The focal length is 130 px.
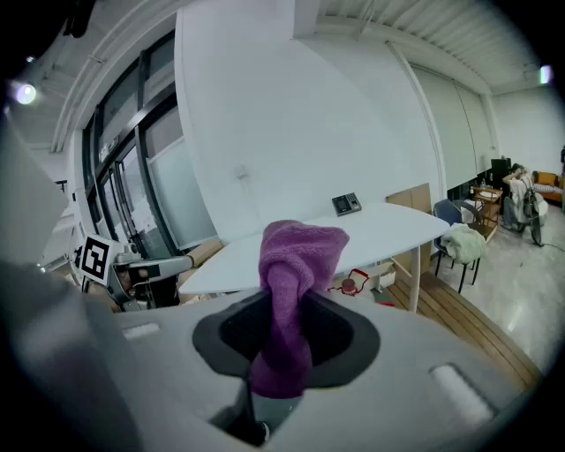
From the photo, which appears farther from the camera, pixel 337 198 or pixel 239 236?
pixel 239 236

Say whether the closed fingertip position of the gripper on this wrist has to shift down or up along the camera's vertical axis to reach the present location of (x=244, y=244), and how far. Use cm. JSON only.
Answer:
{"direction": "down", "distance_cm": 8.8}

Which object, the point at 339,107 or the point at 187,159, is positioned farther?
the point at 187,159

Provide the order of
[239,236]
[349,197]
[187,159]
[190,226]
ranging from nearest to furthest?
[349,197] → [239,236] → [187,159] → [190,226]

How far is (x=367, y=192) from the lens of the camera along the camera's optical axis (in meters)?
0.974

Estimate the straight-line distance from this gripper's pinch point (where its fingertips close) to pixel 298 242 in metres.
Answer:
0.043

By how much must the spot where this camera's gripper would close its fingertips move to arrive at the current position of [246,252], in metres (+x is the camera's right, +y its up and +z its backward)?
(-0.211, -0.110, -0.630)

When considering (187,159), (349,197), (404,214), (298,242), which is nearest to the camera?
(298,242)

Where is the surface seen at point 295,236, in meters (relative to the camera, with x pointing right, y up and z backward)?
(0.009, -0.010, -0.115)

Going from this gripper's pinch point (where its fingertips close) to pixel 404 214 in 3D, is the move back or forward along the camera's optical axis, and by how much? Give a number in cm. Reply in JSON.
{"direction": "forward", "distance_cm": 39.6}

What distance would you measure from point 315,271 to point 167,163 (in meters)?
1.957

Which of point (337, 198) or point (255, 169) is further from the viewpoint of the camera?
point (255, 169)

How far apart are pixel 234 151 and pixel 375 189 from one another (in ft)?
3.822

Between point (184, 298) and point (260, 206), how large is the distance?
943 millimetres

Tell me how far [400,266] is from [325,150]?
35.54 inches

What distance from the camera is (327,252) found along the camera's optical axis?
0.358 ft

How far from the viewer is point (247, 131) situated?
86.2 cm

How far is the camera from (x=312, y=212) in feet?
3.336

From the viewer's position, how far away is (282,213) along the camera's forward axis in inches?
40.09

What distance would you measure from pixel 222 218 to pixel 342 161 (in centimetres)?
103.5

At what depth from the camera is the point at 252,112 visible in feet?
2.702

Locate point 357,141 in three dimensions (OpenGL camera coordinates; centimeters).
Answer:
(57.2, 64.9, -87.4)

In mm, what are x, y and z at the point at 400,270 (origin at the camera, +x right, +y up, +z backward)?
(618, -248, -565)

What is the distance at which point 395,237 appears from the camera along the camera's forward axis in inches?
15.01

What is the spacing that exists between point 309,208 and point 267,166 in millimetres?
450

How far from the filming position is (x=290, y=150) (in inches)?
35.52
